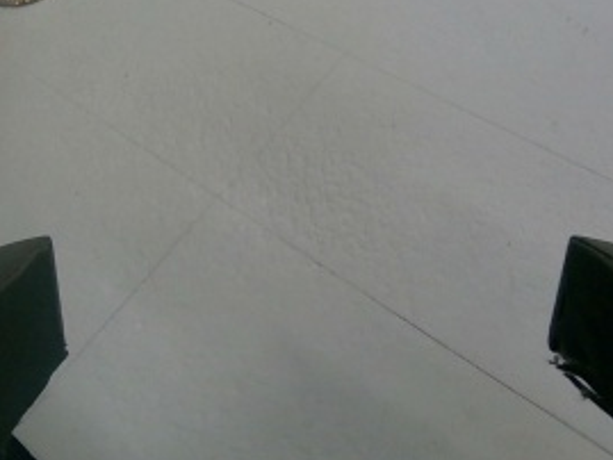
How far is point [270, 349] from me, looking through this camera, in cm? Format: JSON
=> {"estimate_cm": 17.2}
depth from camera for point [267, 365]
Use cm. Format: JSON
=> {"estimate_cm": 17.0}
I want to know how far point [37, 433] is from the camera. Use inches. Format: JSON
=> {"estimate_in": 6.2}
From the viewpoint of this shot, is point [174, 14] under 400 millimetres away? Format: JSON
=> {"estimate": true}
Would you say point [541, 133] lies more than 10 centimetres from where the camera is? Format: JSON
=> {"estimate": true}
